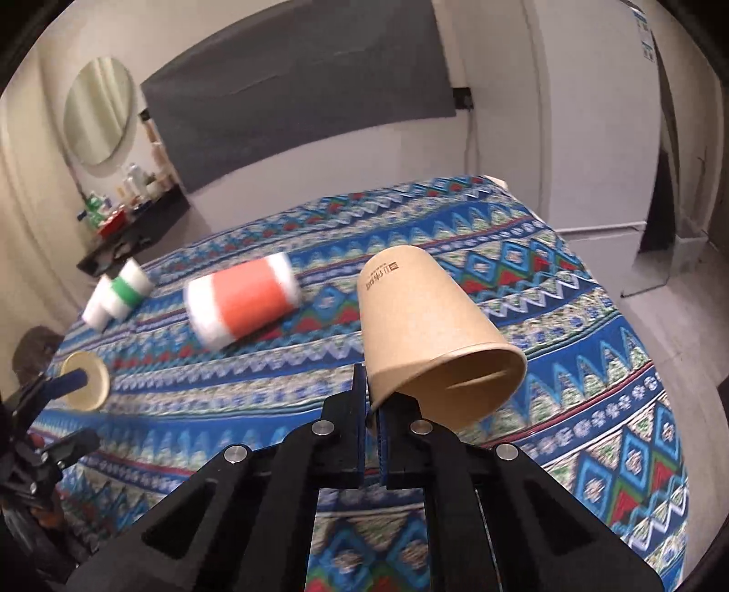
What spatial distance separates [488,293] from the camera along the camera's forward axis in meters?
0.220

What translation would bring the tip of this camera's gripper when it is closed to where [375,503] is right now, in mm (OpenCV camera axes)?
(6, 77, 0)

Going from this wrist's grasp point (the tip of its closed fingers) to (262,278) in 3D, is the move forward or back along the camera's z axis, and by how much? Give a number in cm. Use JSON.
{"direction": "forward", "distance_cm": 9.3}

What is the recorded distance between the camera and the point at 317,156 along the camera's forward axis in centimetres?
94.6

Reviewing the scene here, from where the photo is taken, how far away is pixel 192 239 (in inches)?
46.45

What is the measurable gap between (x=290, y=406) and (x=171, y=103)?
1.248 meters

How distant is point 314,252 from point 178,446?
0.255 m

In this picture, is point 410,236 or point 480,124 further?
point 480,124

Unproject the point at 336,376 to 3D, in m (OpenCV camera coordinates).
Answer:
(-0.020, 0.053, 0.199)

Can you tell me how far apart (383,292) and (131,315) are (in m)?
0.454

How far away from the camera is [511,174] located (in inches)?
27.40

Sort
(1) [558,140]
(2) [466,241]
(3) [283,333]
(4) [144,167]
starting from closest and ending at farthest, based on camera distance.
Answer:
(3) [283,333] < (2) [466,241] < (1) [558,140] < (4) [144,167]

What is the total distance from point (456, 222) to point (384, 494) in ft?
0.919

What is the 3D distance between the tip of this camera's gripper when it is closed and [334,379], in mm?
75

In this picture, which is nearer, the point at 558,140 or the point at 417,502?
the point at 417,502

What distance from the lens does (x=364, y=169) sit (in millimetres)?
990

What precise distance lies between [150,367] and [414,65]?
1093mm

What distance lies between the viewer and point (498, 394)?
118mm

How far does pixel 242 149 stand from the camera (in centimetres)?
89.8

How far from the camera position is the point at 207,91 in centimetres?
70.7

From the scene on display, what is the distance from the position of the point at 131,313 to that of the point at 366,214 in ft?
1.370

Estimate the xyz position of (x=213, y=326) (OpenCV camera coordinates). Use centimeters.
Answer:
(-12.2, 1.8, 20.4)

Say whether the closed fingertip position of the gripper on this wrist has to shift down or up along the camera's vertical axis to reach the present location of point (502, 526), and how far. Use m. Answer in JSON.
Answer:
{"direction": "down", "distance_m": 0.018}

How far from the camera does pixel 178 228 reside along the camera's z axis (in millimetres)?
1121

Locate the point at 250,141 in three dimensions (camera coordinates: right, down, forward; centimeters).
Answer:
(-43.1, -61.7, 88.1)

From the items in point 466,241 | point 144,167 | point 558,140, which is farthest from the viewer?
point 144,167

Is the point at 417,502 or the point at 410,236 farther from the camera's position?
the point at 410,236
